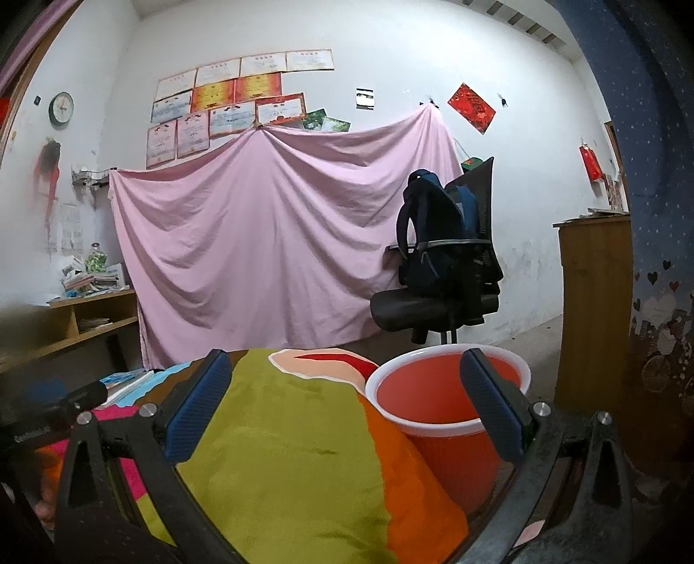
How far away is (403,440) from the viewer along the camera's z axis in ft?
0.833

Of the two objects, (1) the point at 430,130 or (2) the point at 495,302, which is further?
(1) the point at 430,130

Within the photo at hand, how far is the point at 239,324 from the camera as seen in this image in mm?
1189

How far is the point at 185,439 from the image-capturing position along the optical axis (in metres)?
0.062

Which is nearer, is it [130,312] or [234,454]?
[234,454]

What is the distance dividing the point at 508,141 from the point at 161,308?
7.825 ft

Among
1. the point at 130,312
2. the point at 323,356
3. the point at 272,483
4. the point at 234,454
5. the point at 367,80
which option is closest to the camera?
the point at 272,483

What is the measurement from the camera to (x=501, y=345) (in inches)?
56.20

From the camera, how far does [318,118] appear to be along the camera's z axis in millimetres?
1243

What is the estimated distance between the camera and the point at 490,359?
43.7 cm

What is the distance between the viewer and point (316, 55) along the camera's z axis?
4.020 feet

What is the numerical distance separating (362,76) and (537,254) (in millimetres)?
1652

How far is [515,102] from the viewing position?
4.842 feet

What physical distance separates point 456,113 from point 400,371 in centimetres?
165.4

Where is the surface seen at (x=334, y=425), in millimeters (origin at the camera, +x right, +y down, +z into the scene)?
(-8, 162, 259)

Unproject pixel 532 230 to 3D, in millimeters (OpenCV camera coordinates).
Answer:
(1325, -325, 1492)

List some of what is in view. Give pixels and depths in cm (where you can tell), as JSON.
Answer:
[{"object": "red bucket", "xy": [438, 399], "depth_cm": 49.1}, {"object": "wooden cabinet", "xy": [594, 304]}]

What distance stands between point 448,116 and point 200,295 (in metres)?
1.748
